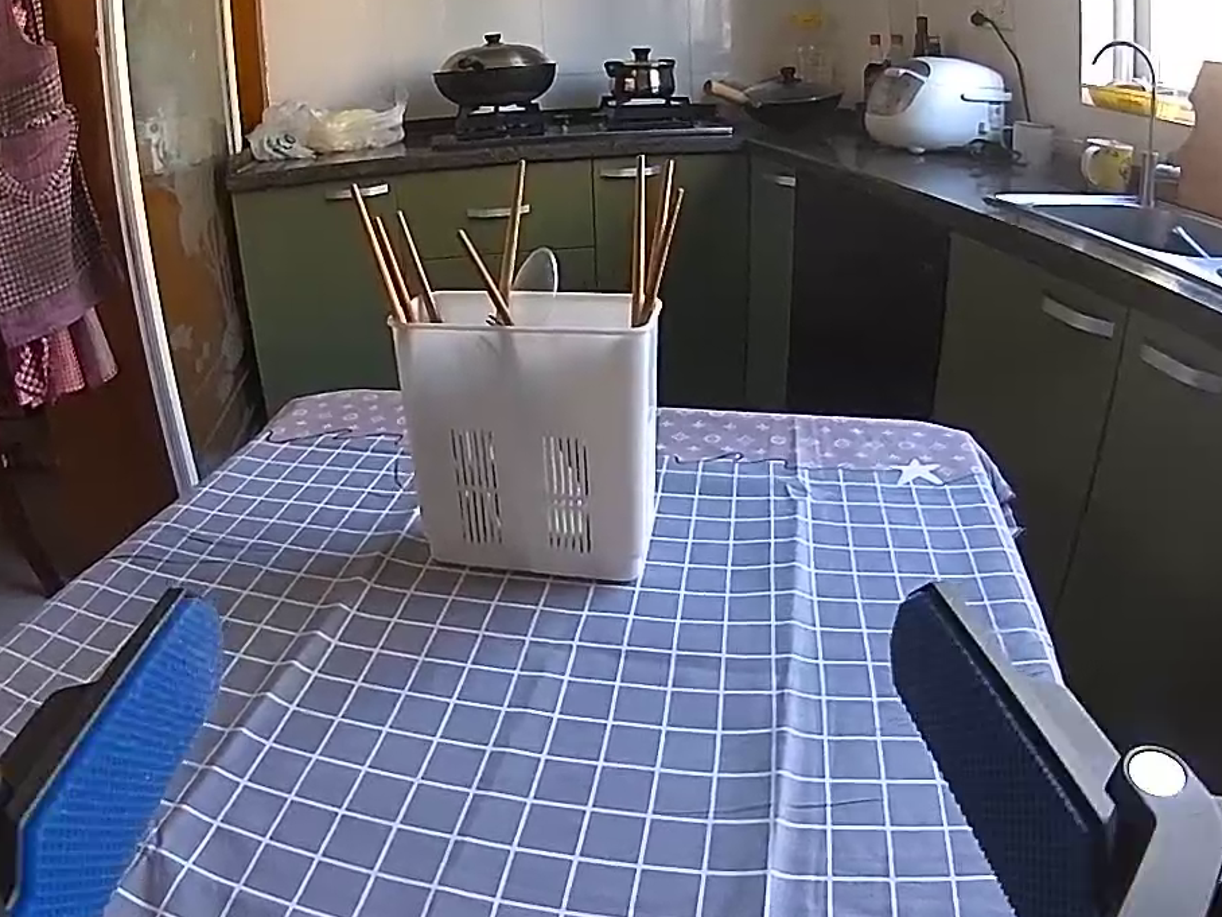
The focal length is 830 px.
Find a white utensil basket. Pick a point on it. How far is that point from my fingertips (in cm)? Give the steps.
Where the fingertips would meet: pixel (552, 602), depth ≈ 12.9 cm
White utensil basket: pixel (534, 423), depth ≈ 44.6 cm
Ahead = object depth - fingertip depth = 44.6 - 12.9 = 31.7 cm
Right of the fingertips ≈ -0.7 cm
Down from the fingertips ≈ -1.0 cm
Distance = √(ahead² + right² + down²) = √(31.7² + (-0.7)² + (-1.0)²) = 31.7 cm
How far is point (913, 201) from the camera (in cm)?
123.7
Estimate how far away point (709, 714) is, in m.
0.37
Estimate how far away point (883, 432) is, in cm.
63.2
